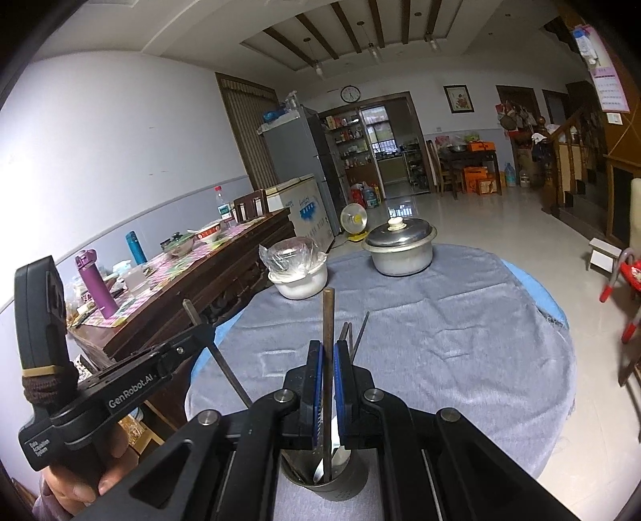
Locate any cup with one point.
344,487
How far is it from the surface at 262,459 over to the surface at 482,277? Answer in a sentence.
The surface at 482,277 lies at a distance from the surface at 262,459 of about 0.637 m.
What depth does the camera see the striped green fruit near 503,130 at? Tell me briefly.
I can't spot any striped green fruit.
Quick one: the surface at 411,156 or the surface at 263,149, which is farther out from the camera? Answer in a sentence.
Between the surface at 411,156 and the surface at 263,149, the one that lies farther from the camera is the surface at 411,156.
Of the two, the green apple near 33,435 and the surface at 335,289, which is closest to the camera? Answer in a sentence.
I can't tell, because I don't see any green apple.
